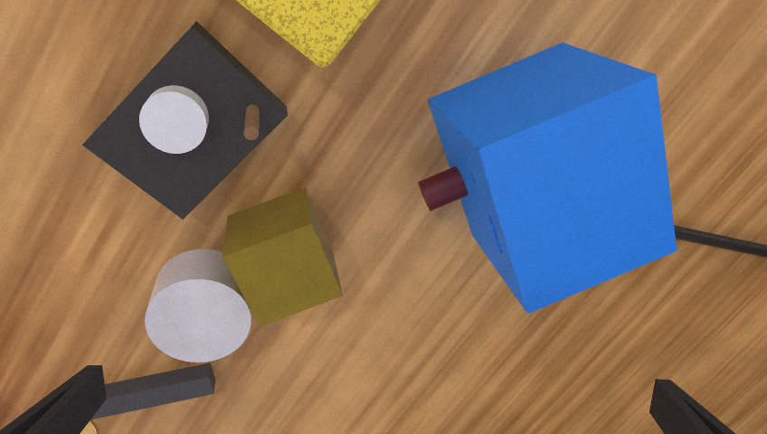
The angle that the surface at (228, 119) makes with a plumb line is 90 deg.
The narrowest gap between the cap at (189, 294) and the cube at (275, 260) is 0.4 centimeters.
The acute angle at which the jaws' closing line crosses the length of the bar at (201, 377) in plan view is 7 deg.
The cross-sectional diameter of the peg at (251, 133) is 0.5 centimeters.
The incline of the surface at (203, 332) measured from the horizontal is 0 deg.
